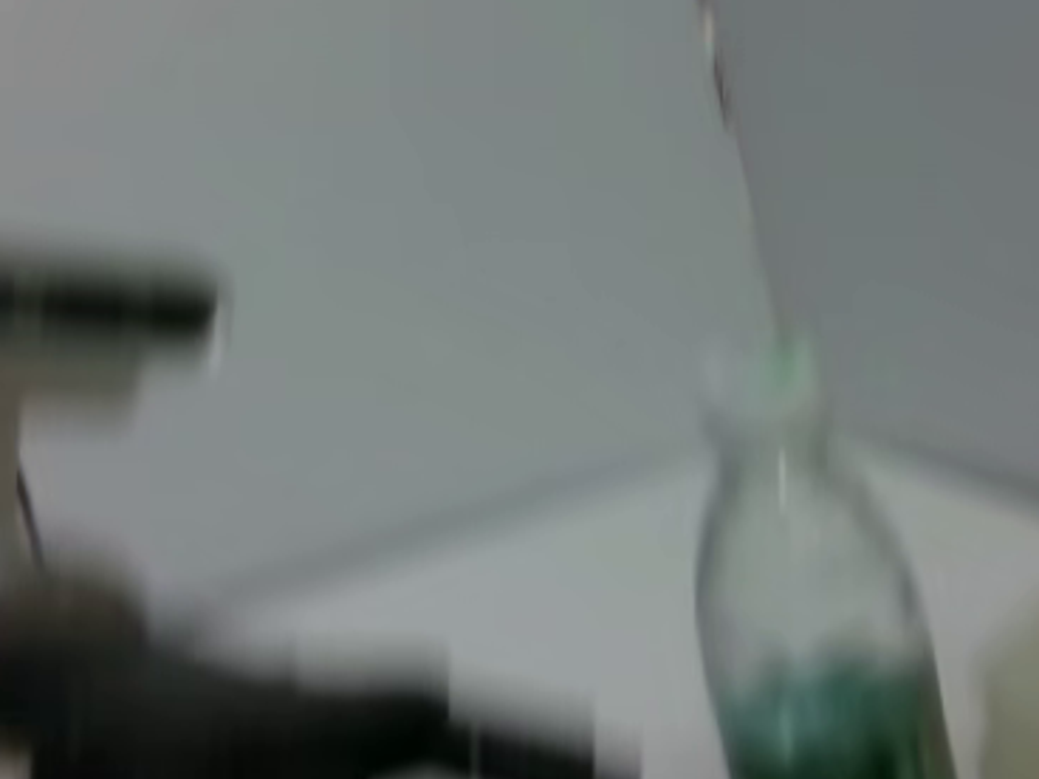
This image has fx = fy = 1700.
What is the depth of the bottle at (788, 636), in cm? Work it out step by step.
Real size ~ 5.5 cm
Edge pixels: (705, 653), (918, 610)
Size in pixels = sqrt((918 - 705)**2 + (653 - 610)**2) = 217 px
Depth = focal length * real size / size in pixels = 1700 * 5.5 / 217 = 43.1 cm
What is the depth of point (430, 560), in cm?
86.0
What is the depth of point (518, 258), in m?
0.888
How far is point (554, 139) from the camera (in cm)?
88.6
